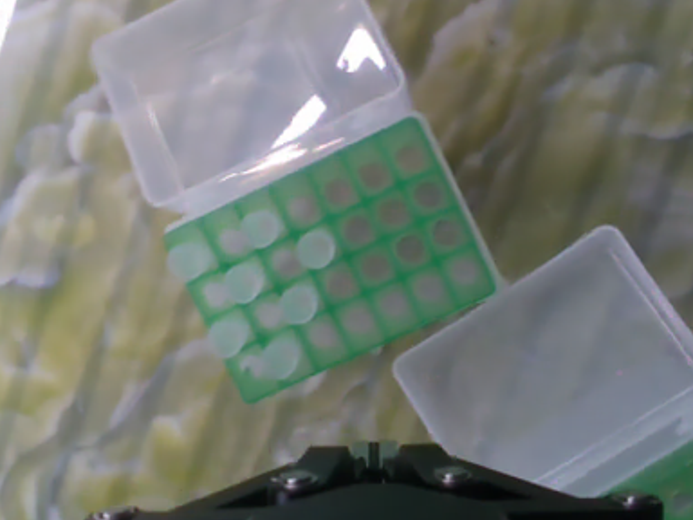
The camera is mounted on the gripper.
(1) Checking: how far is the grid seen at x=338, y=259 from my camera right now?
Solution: around 34.0 cm
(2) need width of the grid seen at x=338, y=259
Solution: around 8.1 cm
